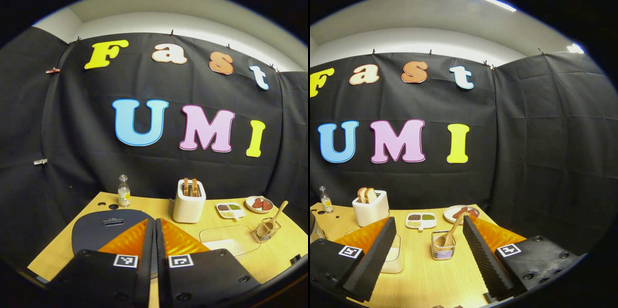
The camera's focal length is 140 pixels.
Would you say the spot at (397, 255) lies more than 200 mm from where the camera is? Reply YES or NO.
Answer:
YES
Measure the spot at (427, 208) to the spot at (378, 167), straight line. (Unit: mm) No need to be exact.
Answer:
approx 483 mm
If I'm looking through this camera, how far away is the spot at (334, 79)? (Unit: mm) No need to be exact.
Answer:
Approximately 511 mm.
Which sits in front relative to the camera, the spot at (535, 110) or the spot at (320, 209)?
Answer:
The spot at (320, 209) is nearer the lens.
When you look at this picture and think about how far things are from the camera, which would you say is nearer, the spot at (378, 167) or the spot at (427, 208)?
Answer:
The spot at (378, 167) is in front.
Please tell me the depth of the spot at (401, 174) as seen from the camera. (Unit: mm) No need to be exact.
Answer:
That's 810 mm.
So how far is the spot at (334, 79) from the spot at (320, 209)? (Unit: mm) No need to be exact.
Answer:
approx 1093 mm
